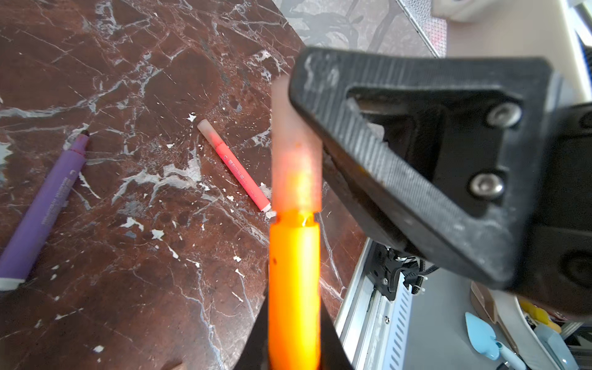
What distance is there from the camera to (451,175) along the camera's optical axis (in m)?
0.07

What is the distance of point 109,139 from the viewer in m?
0.21

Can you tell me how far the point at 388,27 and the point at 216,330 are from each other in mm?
645

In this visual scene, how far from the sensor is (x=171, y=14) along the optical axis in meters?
0.32

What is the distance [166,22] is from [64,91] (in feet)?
0.58

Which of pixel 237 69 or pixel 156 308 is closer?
pixel 156 308

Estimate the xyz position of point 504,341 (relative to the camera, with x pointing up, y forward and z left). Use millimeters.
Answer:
(-341, 481, -487)

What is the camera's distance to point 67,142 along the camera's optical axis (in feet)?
0.61

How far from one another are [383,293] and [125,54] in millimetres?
473

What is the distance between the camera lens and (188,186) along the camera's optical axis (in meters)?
0.23

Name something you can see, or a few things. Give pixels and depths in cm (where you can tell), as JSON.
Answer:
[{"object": "pinkish pen cap", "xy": [296, 150]}, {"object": "red-pink pen", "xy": [238, 171], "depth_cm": 26.3}, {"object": "orange pen", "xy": [294, 272], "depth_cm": 5.7}]

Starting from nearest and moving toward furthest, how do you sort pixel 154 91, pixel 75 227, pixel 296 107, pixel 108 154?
pixel 296 107
pixel 75 227
pixel 108 154
pixel 154 91

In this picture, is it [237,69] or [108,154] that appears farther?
[237,69]

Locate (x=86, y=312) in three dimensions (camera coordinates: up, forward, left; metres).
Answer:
(-0.089, 0.154, 0.155)

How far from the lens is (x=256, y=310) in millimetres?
222

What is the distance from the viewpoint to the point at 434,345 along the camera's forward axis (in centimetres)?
36.2

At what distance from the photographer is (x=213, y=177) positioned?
25.4 cm

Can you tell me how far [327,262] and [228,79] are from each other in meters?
0.31
